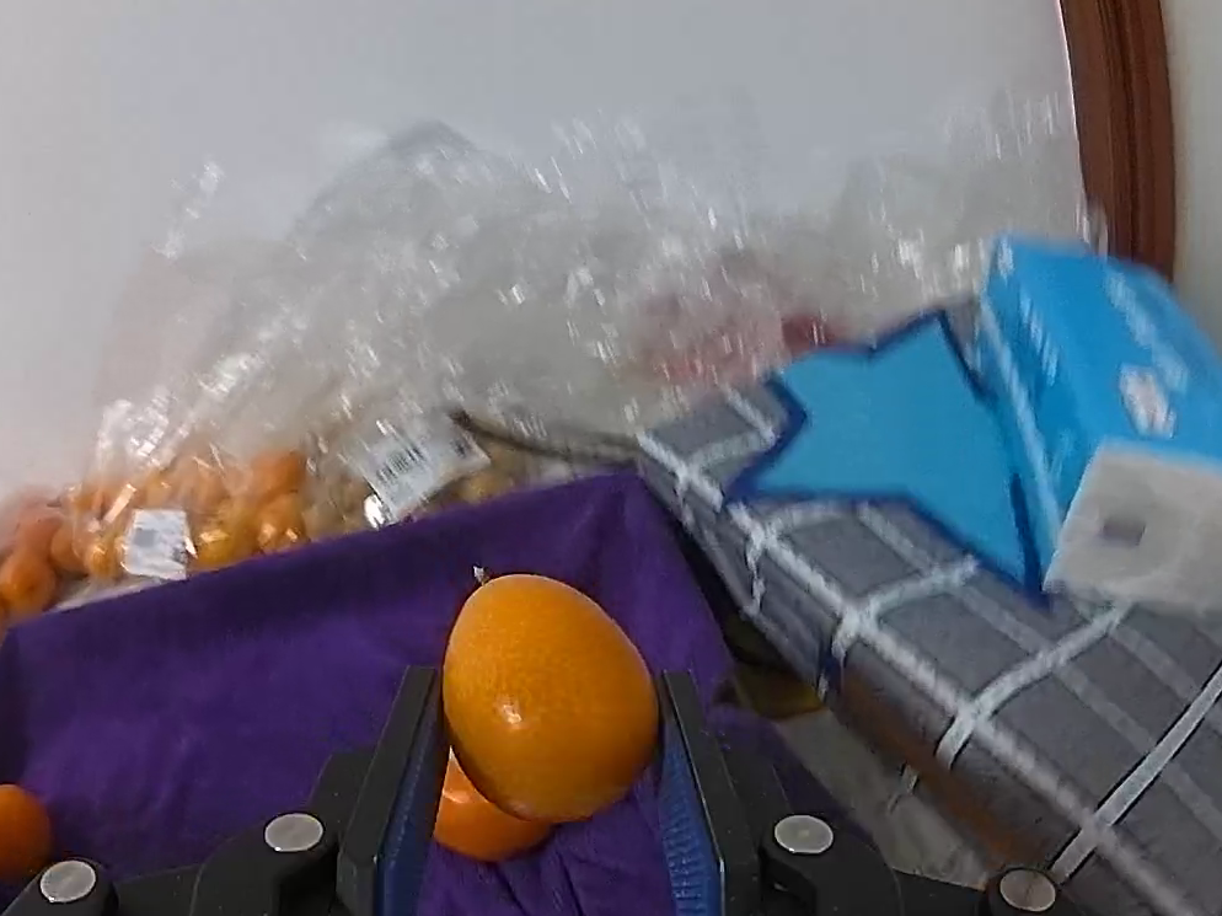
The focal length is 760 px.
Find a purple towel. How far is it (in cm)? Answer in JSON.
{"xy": [167, 718], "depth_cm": 28.5}
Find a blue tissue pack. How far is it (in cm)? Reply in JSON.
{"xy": [1158, 480], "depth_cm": 15.8}
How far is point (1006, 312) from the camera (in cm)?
25.3
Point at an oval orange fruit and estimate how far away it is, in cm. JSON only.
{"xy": [550, 696], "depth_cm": 10.0}
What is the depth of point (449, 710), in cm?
10.7
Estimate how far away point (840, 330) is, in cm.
34.0
